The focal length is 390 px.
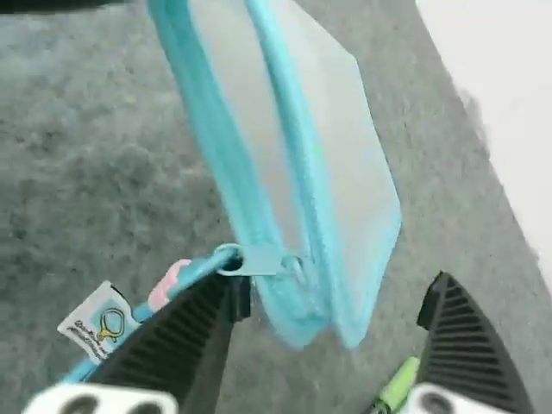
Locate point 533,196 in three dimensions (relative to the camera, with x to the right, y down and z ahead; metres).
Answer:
(0.254, -0.011, 0.398)

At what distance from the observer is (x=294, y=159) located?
11.2 cm

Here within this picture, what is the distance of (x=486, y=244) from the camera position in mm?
370

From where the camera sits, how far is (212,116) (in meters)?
0.107

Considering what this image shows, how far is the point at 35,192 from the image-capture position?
18.5cm

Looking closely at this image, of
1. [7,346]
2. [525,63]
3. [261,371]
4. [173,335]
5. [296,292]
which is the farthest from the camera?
[525,63]

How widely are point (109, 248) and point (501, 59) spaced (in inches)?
15.54

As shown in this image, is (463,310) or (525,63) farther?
(525,63)

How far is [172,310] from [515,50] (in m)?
0.415

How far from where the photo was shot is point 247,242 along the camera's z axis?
0.362 feet

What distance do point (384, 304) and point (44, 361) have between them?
0.209 m

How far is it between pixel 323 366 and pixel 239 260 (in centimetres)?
15.6

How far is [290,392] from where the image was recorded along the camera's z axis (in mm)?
224

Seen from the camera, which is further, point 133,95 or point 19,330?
point 133,95

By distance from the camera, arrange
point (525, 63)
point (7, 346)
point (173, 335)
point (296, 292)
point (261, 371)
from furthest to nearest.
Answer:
point (525, 63)
point (261, 371)
point (7, 346)
point (296, 292)
point (173, 335)

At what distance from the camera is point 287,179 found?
11.3cm

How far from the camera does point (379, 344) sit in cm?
26.9

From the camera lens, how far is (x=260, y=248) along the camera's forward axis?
0.110 metres

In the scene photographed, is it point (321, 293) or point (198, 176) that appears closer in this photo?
point (321, 293)

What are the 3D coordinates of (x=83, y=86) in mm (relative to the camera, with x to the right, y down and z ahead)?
(-108, -65, 210)

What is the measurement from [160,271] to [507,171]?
1.208 ft

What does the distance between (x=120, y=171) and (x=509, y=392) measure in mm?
194

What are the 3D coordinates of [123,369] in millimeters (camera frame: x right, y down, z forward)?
(-32, 32, 78)
